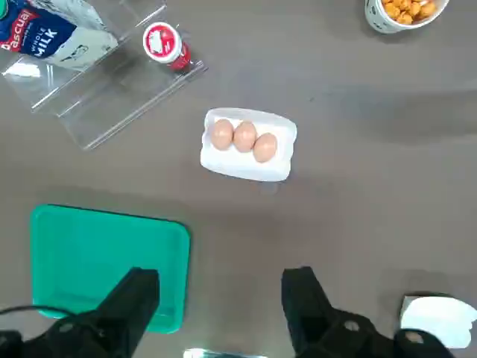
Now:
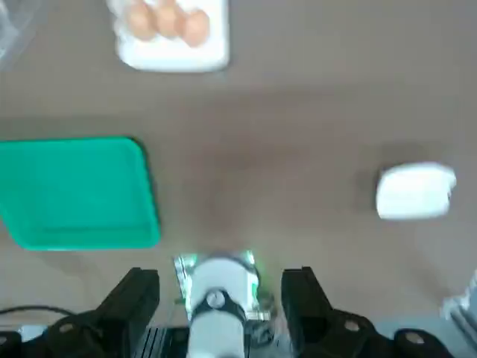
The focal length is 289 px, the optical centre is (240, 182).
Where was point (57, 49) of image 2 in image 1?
[143, 141]
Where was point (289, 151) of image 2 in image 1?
[323, 260]
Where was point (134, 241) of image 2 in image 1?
[154, 324]
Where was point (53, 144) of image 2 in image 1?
[109, 217]
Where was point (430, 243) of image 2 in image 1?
out of view
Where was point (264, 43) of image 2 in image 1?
[317, 167]
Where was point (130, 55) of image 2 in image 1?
[204, 158]
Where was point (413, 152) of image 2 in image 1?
[436, 280]
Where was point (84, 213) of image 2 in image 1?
[112, 287]
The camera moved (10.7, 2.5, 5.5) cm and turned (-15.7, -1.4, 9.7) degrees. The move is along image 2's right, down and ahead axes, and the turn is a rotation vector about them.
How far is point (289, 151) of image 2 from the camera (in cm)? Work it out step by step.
In image 1: (323, 260)
Lens distortion: small
With the camera's turn undone = (323, 260) rotated by (15.7, 1.4, -9.7) degrees = (333, 164)
Parallax in x = 333 - 289 = 44 px
Pixels from centre = 333 - 240 = 93 px
Depth = (focal length · move right - pixels from centre · move ahead) / parallax = (289 · 10.7 - 93 · 5.5) / 44 = (3092.3 - 511.5) / 44 = 2580.8 / 44 = 58.7 cm
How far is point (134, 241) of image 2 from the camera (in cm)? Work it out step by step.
In image 1: (154, 324)
Lens distortion: small
With the camera's turn undone = (154, 324) rotated by (15.7, 1.4, -9.7) degrees = (186, 245)
Parallax in x = 186 - 134 = 52 px
Pixels from centre = 186 - 240 = -54 px
Depth = (focal length · move right - pixels from centre · move ahead) / parallax = (289 · 10.7 - (-54) · 5.5) / 52 = (3092.3 - (-297)) / 52 = 3389.3 / 52 = 65.2 cm
